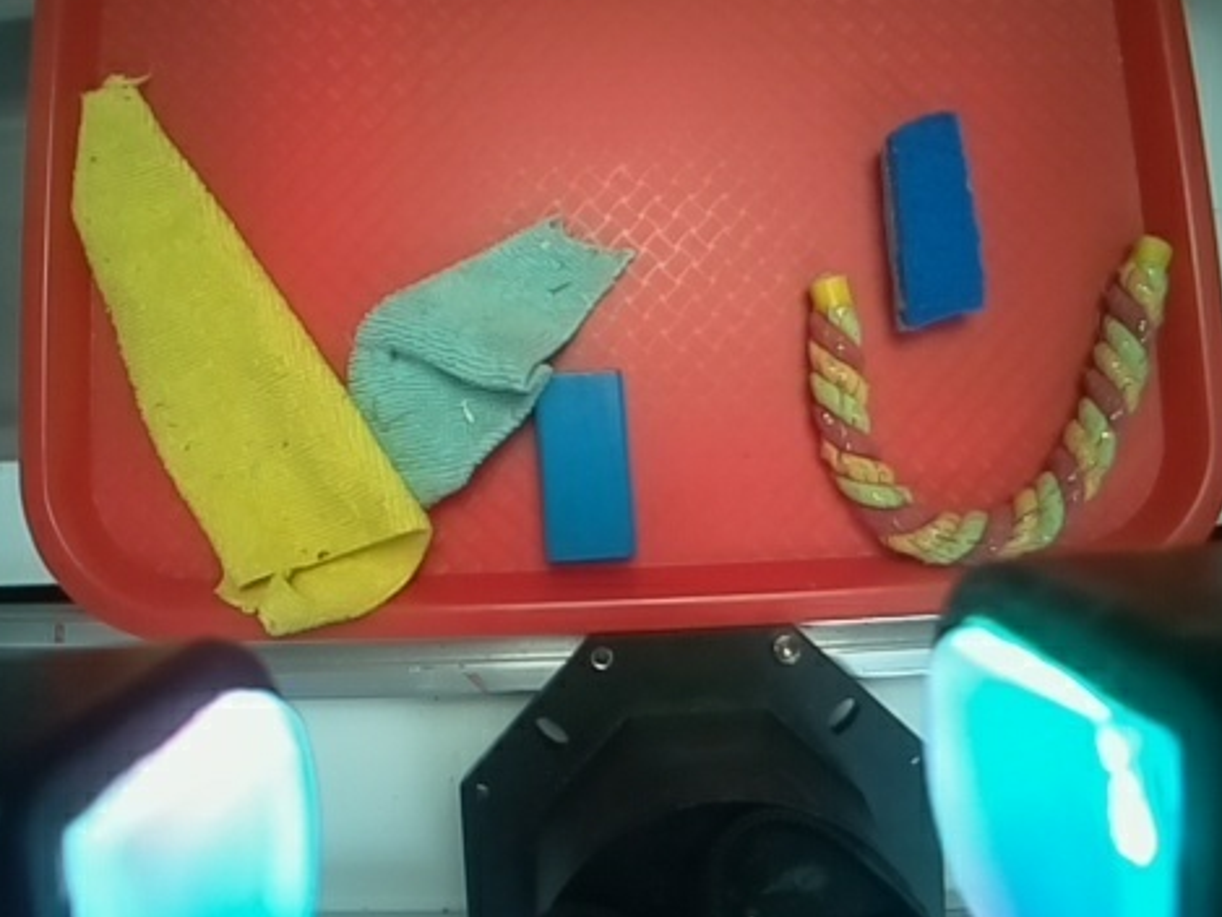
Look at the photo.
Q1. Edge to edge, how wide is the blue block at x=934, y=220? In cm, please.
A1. 3.1 centimeters

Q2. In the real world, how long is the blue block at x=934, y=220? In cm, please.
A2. 7.1 centimeters

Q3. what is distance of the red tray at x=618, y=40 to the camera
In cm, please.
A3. 30.9 centimeters

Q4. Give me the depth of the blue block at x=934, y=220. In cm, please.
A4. 28.9 centimeters

